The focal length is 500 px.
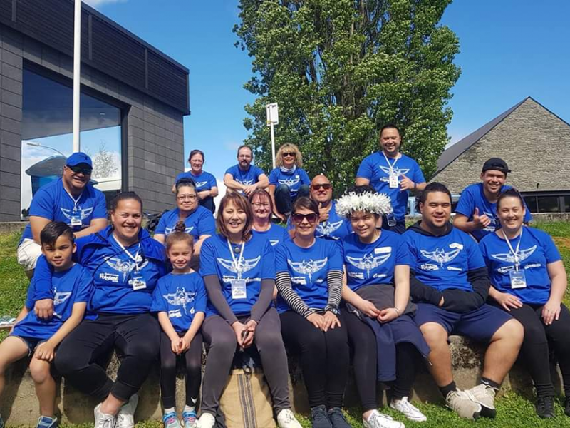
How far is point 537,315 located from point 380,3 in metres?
16.1

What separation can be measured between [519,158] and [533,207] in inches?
111

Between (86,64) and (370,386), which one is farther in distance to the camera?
(86,64)

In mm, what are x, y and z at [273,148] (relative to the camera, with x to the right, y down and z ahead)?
(-387, -2128, 16139)

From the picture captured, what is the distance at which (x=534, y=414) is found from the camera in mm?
3796

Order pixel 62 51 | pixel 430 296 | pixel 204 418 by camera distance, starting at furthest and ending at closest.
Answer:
pixel 62 51, pixel 430 296, pixel 204 418

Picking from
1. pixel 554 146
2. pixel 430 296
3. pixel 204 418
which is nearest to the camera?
pixel 204 418

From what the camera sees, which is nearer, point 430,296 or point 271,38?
point 430,296

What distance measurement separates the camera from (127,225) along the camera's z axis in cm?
399

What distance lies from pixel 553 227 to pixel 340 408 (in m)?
8.72

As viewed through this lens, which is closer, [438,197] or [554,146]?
[438,197]

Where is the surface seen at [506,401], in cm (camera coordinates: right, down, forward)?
(174, 148, 402)

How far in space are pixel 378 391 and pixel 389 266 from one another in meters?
0.99

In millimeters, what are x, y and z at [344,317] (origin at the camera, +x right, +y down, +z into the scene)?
(465, 815, 3948)

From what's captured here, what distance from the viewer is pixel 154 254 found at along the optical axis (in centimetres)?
411

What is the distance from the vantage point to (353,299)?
4.04m

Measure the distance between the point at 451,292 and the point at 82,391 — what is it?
9.74 feet

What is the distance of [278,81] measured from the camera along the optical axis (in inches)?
690

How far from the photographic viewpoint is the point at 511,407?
3914 mm

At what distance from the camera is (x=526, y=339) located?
3957 millimetres

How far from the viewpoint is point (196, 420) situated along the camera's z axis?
11.8 feet

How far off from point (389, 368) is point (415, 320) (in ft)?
1.59

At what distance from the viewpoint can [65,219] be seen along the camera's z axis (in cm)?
449
